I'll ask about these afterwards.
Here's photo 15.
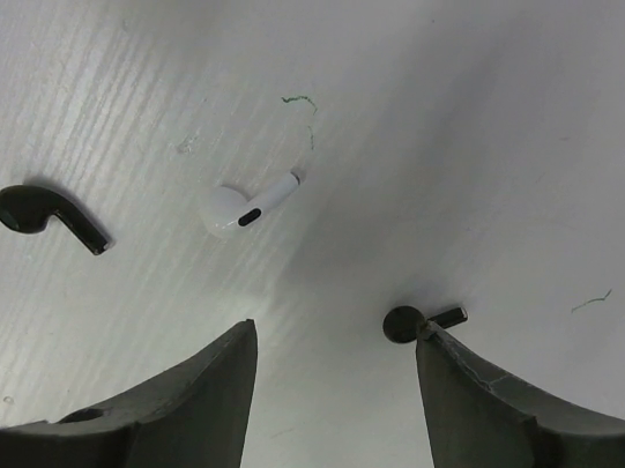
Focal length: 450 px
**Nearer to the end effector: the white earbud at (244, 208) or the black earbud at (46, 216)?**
Pretty sure it's the white earbud.

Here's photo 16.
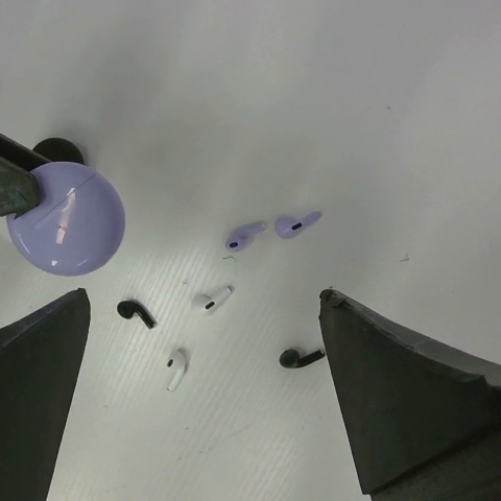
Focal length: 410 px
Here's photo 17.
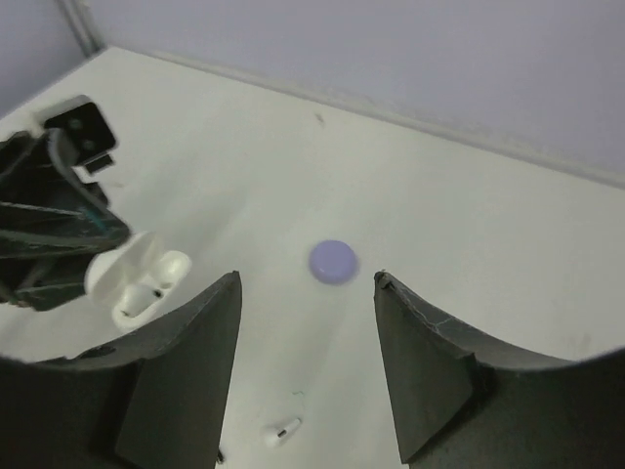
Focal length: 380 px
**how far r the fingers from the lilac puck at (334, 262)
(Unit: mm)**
246 mm from the fingertips.

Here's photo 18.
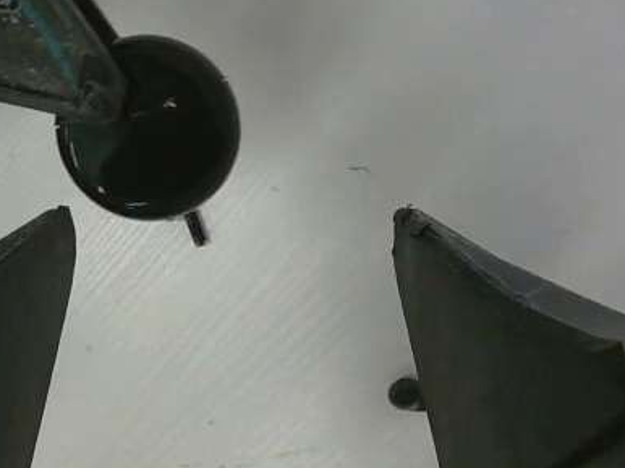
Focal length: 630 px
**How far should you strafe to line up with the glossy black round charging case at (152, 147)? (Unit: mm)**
Maybe 20 mm to the left.

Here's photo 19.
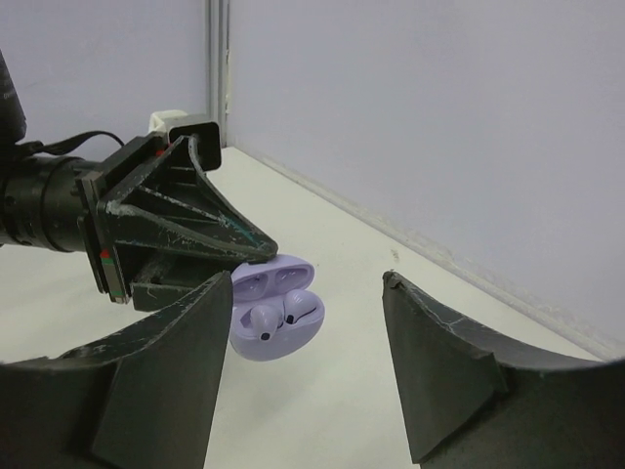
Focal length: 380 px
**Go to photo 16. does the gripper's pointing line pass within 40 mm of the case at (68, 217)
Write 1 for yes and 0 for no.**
0

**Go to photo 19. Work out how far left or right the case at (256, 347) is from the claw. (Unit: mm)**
I'd say 25 mm to the left.

